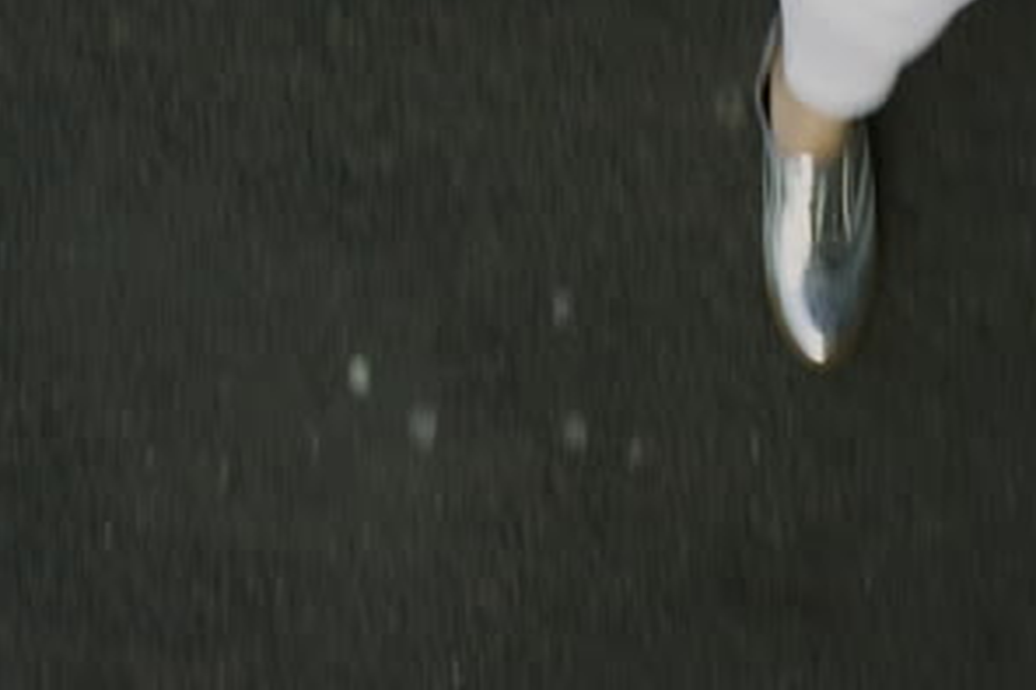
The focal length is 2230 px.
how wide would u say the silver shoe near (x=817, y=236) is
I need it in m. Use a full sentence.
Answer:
Width-wise, the silver shoe near (x=817, y=236) comes in at 0.08 metres.
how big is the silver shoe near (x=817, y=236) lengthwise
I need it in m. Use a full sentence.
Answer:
At full length, the silver shoe near (x=817, y=236) measures close to 0.25 metres.
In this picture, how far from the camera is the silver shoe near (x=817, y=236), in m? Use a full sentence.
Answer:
Looking through the camera, the silver shoe near (x=817, y=236) is about 1.61 metres away.
